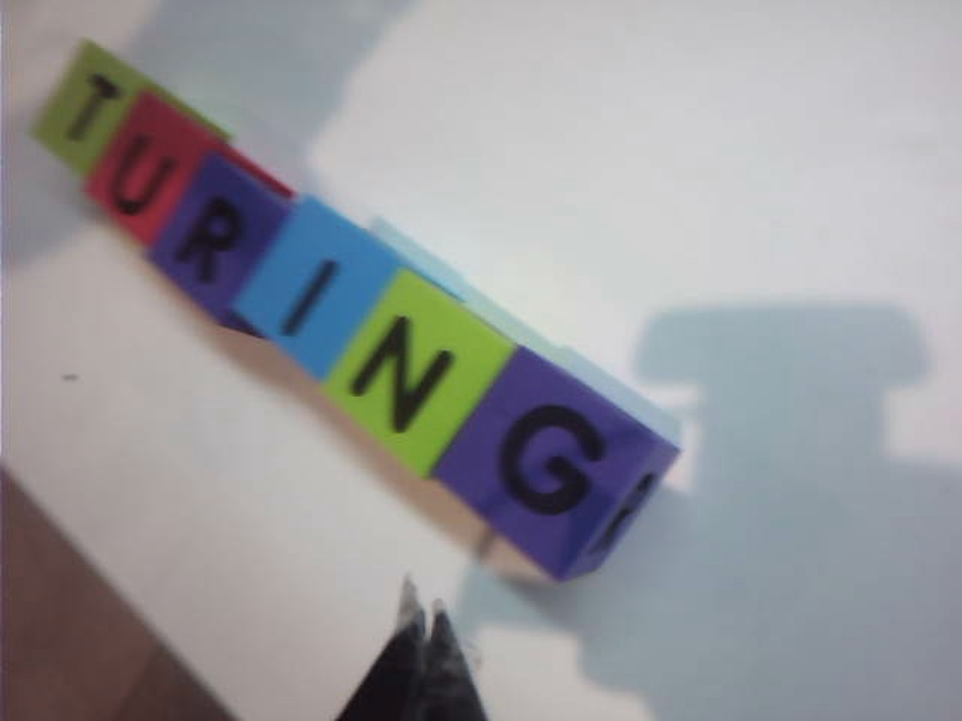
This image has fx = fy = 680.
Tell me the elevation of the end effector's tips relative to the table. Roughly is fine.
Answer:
6 inches.
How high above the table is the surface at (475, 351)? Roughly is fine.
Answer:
2 inches.
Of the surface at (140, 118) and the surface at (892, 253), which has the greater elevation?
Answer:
The surface at (140, 118).
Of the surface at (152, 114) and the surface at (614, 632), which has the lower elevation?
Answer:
The surface at (614, 632).
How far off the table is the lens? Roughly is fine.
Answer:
9 inches.
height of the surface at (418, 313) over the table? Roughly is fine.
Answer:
2 inches.
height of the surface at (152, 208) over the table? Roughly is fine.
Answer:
2 inches.
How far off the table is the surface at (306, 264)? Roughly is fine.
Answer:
2 inches.
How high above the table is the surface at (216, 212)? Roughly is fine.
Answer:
2 inches.
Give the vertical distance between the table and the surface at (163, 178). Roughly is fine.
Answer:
2 inches.
